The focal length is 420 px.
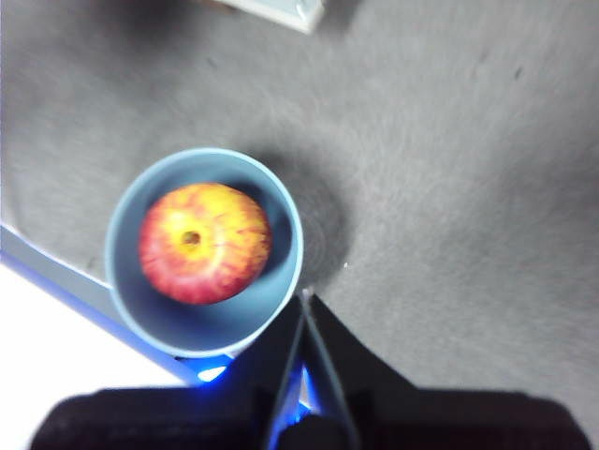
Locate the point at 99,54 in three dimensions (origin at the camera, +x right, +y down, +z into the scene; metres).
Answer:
(-0.168, -0.137, 0.344)

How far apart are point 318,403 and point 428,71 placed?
0.823ft

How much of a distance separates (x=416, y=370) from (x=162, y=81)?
279mm

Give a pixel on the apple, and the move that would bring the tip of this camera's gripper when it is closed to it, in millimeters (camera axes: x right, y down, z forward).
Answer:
[204, 242], offset (-57, -15, 102)

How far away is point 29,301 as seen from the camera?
0.329 m

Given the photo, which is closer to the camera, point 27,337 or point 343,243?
point 343,243

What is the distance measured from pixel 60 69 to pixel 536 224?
37.9 centimetres

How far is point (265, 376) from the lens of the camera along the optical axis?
0.082m

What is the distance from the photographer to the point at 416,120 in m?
0.286

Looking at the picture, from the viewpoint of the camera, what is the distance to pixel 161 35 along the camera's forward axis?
335 millimetres

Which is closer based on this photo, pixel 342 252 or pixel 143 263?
pixel 143 263

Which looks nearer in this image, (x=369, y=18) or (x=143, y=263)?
(x=143, y=263)

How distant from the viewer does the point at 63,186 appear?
334mm

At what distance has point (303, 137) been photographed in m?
0.300

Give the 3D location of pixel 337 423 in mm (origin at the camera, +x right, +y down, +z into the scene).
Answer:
(5, 36, 75)

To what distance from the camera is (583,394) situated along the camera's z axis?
0.245 metres

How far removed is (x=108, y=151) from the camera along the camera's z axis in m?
0.330

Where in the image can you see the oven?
(282,12)

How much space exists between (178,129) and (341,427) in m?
0.286
